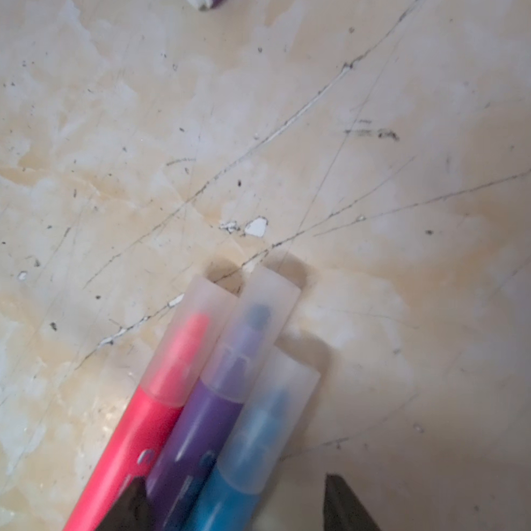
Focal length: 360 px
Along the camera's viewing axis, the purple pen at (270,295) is 10.9 centimetres out.
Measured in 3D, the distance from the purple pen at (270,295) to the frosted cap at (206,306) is 2.0 centimetres.
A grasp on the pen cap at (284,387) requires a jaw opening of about 1.5 centimetres.
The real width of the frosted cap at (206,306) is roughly 1.5 centimetres.
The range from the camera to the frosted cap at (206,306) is 11.0 centimetres.
